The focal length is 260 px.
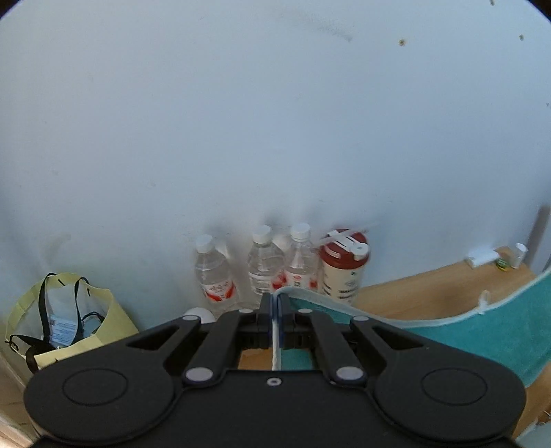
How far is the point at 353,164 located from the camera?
393 mm

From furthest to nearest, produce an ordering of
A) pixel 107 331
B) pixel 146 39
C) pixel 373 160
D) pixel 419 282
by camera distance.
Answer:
1. pixel 419 282
2. pixel 373 160
3. pixel 107 331
4. pixel 146 39

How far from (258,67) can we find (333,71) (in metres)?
0.105

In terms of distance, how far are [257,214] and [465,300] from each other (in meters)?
0.556

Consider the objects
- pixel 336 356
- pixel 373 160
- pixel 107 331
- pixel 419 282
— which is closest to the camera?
pixel 336 356

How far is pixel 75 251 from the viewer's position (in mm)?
412

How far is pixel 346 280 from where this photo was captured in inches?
16.75

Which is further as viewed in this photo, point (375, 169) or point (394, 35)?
point (375, 169)

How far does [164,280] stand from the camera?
1.567 feet

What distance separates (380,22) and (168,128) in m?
0.350

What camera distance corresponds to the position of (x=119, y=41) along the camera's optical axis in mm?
231

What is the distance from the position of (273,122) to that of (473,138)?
0.395m

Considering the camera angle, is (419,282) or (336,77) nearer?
(336,77)

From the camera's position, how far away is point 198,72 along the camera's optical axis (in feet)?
0.940

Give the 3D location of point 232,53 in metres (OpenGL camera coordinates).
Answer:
(-0.062, 0.236, -0.277)

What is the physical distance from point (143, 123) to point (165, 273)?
0.949ft

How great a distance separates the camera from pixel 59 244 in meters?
0.397

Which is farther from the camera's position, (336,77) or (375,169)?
(375,169)

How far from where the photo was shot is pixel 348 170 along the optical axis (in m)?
0.397

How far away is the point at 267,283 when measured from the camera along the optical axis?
43.3 centimetres

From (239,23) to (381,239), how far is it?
454 mm

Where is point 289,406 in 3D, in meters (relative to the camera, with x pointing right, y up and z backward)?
(0.002, -0.039, -0.046)

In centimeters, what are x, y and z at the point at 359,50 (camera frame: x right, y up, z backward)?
(11.3, 25.4, -28.2)
